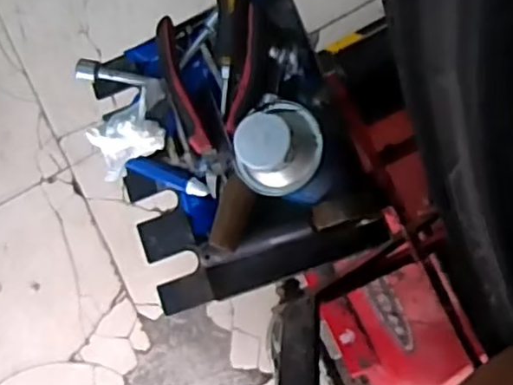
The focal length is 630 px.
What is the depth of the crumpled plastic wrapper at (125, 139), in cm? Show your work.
Edge pixels: (105, 167), (164, 130)
Actual span across the view ≈ 6.0 cm
Span in pixels = sqrt((164 - 105)^2 + (167 - 130)^2) = 70 px
Depth = focal length * actual span / span in pixels = 630 * 6.0 / 70 = 54.0 cm
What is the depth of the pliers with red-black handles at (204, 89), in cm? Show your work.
Edge pixels: (193, 16), (224, 177)
Actual span across the view ≈ 13.9 cm
Span in pixels = sqrt((224 - 193)^2 + (177 - 16)^2) = 164 px
Depth = focal length * actual span / span in pixels = 630 * 13.9 / 164 = 53.4 cm
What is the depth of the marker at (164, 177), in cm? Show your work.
Edge pixels: (125, 165), (212, 192)
Actual span across the view ≈ 7.9 cm
Span in pixels = sqrt((212 - 125)^2 + (192 - 165)^2) = 91 px
Depth = focal length * actual span / span in pixels = 630 * 7.9 / 91 = 54.7 cm
